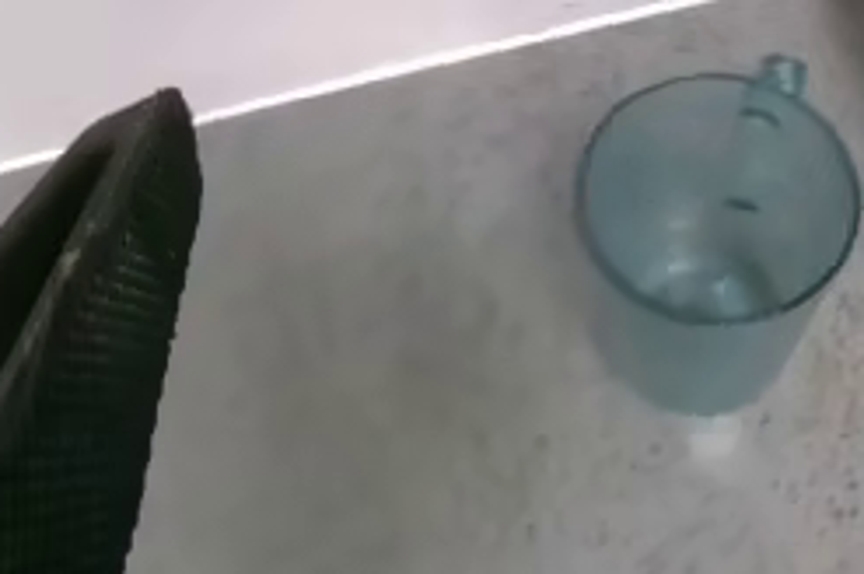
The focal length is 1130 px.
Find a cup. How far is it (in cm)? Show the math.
Pixel: (715, 204)
Edge pixels: (683, 77), (759, 394)
Span in the image = √((759 − 683)² + (394 − 77)²) = 326 px
True span ≈ 11.0 cm
Depth = focal length × true span / span in the image = 1130 × 11.0 / 326 = 38.1 cm
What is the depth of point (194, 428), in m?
0.420
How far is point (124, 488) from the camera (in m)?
0.093
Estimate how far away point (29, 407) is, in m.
0.080
